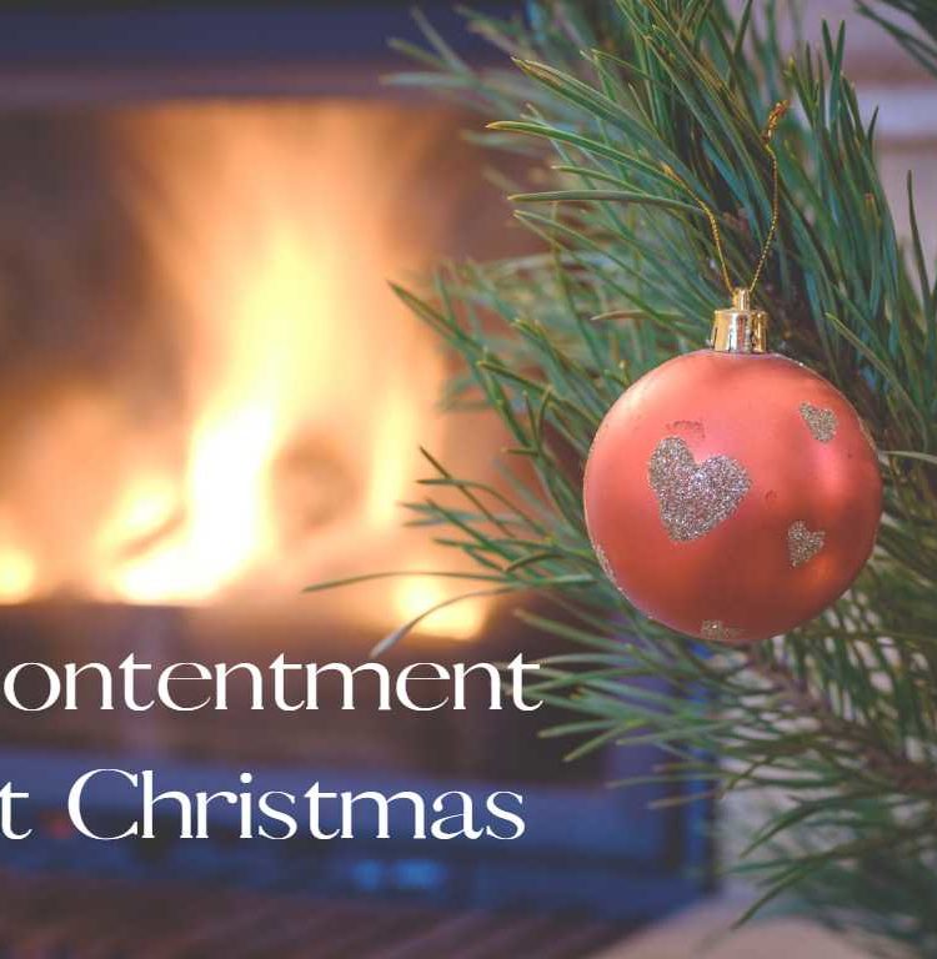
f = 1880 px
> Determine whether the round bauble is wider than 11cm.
no
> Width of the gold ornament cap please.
approx. 1.1cm
